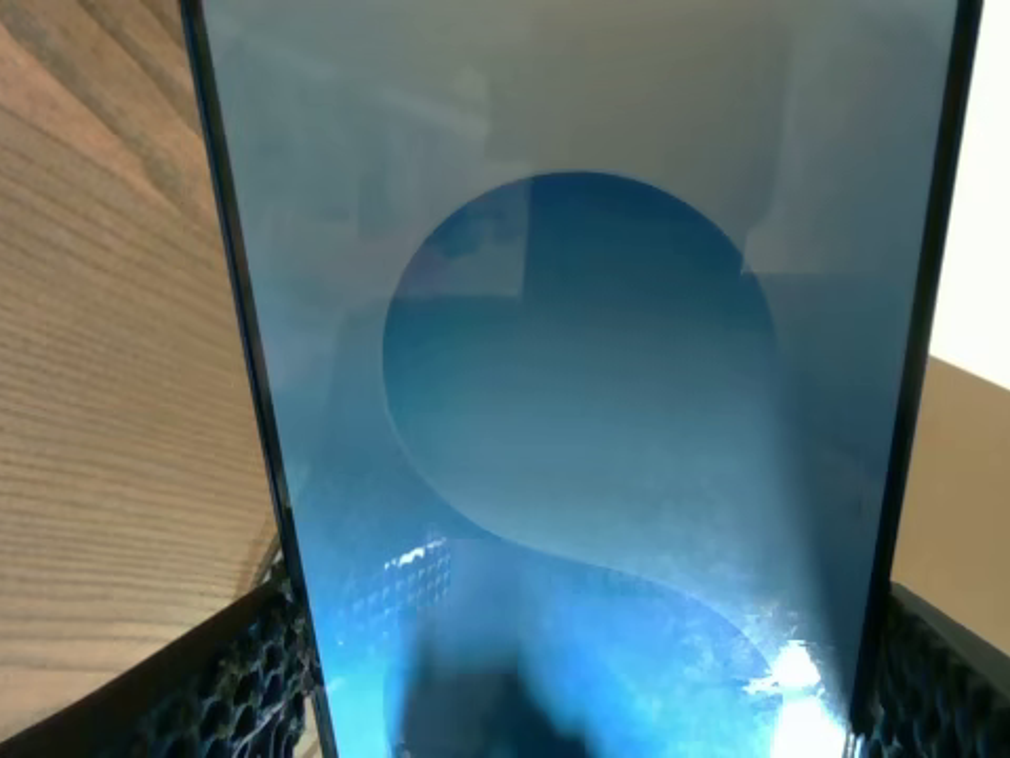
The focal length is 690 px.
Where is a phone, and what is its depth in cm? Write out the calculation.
Position in the image: (588, 207)
Edges: (253, 379), (920, 379)
Size in the image = 920 - 253 = 667 px
True size ~ 7.4 cm
Distance = focal length * true size / size in the image = 690 * 7.4 / 667 = 7.7 cm
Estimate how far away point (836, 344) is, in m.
0.073
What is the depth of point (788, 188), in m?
0.068
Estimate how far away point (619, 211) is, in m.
0.070
